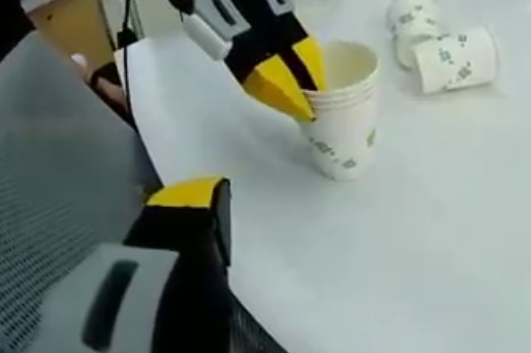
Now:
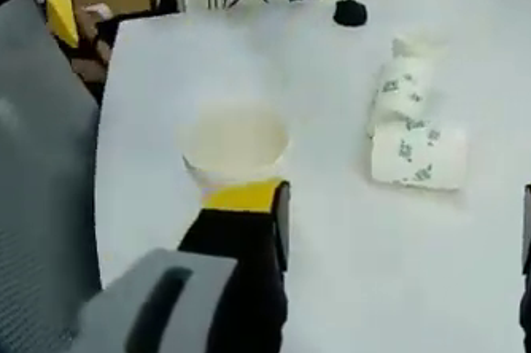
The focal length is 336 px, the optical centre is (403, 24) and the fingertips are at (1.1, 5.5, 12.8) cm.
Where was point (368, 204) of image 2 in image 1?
[423, 113]
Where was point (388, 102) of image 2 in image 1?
[410, 30]
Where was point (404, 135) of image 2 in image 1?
[439, 45]
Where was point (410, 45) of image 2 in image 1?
out of view
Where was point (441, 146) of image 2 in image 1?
[471, 44]
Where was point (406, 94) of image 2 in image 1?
[422, 20]
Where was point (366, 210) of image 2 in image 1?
[424, 118]
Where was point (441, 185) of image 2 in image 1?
[479, 79]
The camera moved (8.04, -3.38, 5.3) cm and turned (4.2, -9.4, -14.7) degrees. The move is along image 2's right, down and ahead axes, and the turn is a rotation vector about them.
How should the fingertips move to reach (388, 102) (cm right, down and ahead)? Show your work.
Match in image 1: (410, 30)
Lens distortion: small
Without the rotation = (410, 30) rotated by (-4.2, 9.4, 14.7) degrees = (460, 64)
Parallax in x = 460 - 388 = 72 px
Pixels from centre = 460 - 403 = 57 px
Depth = (focal length * move right - pixels from centre * move ahead) / parallax = (336 * 8.04 - 57 * 5.3) / 72 = (2701.44 - 302.1) / 72 = 2399.34 / 72 = 33.3 cm
Right of the camera ~ -1.5 cm
Down from the camera ~ 7.9 cm
From the fingertips = (right, down, depth) - fingertips = (-1.5, 7.9, 33.3) - (1.1, 5.5, 12.8) = (-2.6, 2.4, 20.5) cm
Between the fingers? no
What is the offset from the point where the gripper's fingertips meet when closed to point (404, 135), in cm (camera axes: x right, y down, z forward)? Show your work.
Match in image 1: (439, 45)
Lens distortion: small
Without the rotation = (439, 45) rotated by (-4.2, 9.4, 14.7) degrees = (486, 87)
Parallax in x = 486 - 404 = 82 px
Pixels from centre = 486 - 403 = 83 px
Depth = (focal length * move right - pixels from centre * move ahead) / parallax = (336 * 8.04 - 83 * 5.3) / 82 = (2701.44 - 439.9) / 82 = 2261.54 / 82 = 27.6 cm
Right of the camera ~ 0.1 cm
Down from the camera ~ 9.5 cm
From the fingertips = (right, down, depth) - fingertips = (0.1, 9.5, 27.6) - (1.1, 5.5, 12.8) = (-1.0, 4.0, 14.8) cm
Between the fingers? no
